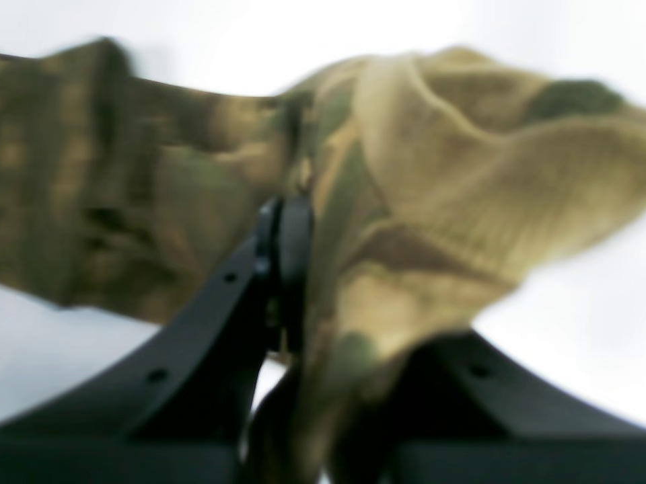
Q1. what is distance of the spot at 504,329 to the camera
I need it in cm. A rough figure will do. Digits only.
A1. 23

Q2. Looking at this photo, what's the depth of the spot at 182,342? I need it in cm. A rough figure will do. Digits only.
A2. 7

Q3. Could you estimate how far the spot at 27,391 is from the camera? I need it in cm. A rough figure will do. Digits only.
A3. 26

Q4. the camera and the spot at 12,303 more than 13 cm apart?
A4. yes

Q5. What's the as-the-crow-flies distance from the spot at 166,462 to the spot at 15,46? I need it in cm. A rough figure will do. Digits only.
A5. 39

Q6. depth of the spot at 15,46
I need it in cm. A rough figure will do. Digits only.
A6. 29

